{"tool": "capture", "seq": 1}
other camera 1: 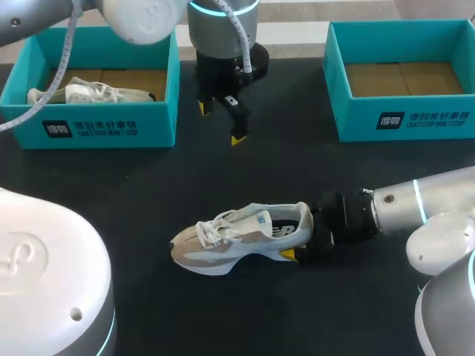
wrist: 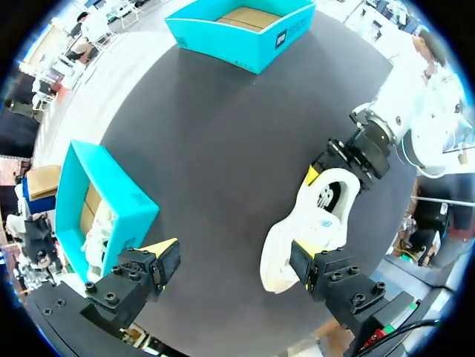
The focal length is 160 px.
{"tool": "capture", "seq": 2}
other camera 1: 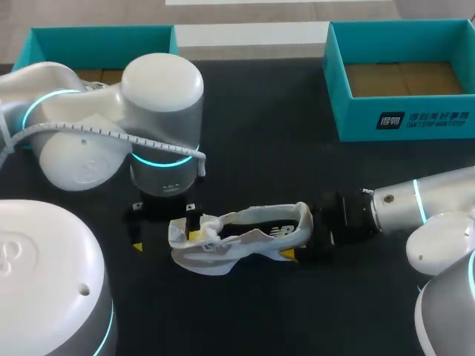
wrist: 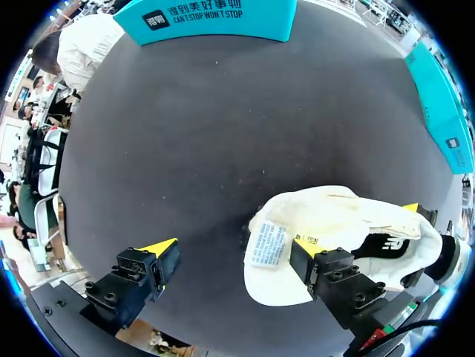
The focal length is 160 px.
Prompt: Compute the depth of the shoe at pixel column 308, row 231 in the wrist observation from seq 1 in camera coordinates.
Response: Approximately 231 millimeters.

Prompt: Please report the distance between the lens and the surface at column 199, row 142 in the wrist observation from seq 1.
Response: Approximately 337 millimeters.

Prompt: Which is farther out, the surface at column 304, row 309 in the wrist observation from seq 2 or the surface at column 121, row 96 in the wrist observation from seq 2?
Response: The surface at column 121, row 96 in the wrist observation from seq 2.

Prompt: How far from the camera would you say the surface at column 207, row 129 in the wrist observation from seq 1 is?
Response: Approximately 336 millimeters.

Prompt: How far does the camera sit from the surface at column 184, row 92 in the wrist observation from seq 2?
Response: Approximately 206 millimeters.

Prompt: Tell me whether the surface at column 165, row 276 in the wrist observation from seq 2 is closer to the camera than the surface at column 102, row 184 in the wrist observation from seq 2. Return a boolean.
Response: True

